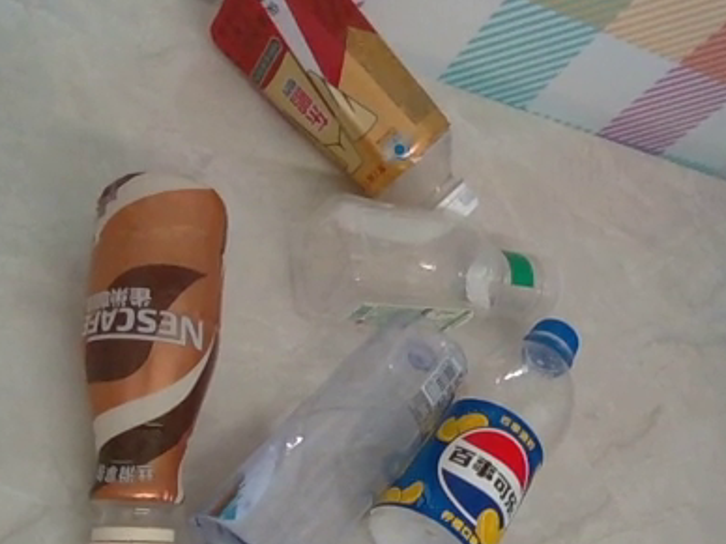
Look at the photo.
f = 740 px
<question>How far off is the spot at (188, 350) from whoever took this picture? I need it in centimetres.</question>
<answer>29.4 cm.</answer>
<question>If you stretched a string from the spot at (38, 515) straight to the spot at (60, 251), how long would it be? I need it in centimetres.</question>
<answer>12.2 cm.</answer>
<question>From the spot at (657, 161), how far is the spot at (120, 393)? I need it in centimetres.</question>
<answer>54.7 cm.</answer>
